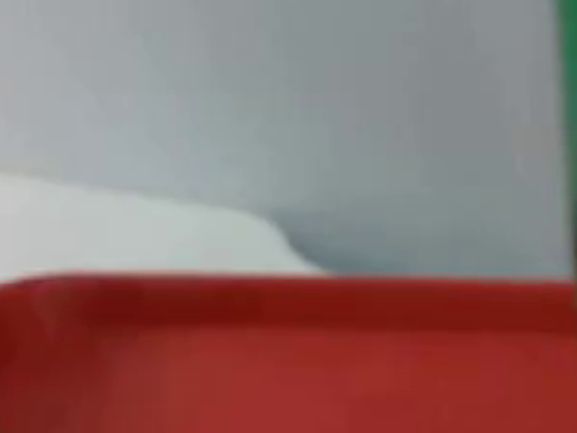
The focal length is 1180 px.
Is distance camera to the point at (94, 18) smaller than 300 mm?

No

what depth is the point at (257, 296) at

Somewhere near 361 mm.

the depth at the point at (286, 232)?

That's 433 mm.

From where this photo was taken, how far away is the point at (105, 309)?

That's 375 mm.

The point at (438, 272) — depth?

Its depth is about 402 mm.

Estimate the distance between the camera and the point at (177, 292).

Approximately 371 mm.

